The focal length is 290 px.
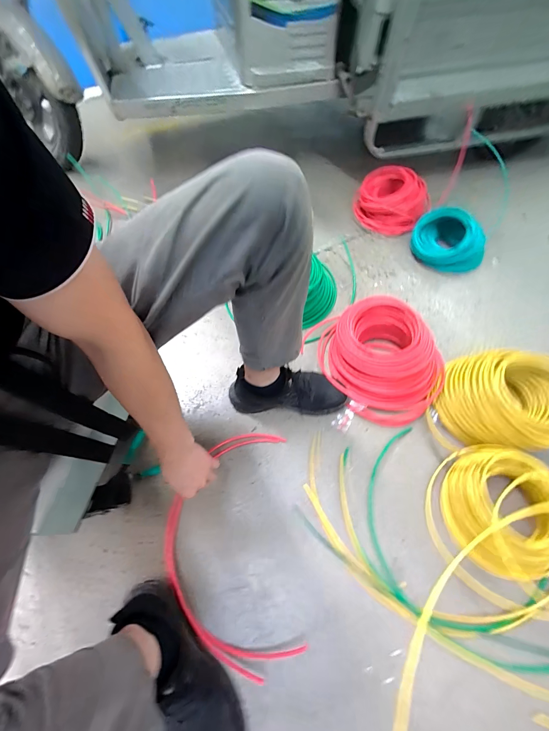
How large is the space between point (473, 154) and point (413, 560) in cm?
131.3

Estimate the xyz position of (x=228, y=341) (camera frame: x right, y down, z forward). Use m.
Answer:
(-0.124, -0.066, 0.797)

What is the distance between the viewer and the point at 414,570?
0.546 meters

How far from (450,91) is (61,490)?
1.489 m

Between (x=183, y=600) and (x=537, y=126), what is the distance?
1.895m

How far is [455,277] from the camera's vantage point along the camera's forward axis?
35.63 inches

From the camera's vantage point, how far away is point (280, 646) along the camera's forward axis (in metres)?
0.511

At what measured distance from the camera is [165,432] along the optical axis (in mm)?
412

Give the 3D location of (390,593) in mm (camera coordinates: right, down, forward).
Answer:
(213, 419, 542)

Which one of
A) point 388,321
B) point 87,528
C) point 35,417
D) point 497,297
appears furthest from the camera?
point 497,297

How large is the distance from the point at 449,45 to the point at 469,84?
0.534 ft

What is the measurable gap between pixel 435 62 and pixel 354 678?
1507mm

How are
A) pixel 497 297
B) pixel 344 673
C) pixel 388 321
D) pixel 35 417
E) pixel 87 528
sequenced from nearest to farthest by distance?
pixel 35 417, pixel 344 673, pixel 87 528, pixel 388 321, pixel 497 297

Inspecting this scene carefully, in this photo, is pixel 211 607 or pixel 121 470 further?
pixel 121 470

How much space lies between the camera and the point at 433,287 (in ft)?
2.830

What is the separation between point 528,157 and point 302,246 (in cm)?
153.8

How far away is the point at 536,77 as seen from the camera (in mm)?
965

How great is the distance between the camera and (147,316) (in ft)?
1.180

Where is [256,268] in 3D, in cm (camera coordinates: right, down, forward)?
(-2.1, -11.2, 34.1)

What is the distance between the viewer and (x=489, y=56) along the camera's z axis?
35.40 inches

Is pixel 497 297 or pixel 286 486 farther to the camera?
pixel 497 297

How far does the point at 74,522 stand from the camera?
0.503 m

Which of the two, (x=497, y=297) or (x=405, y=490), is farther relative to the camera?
(x=497, y=297)
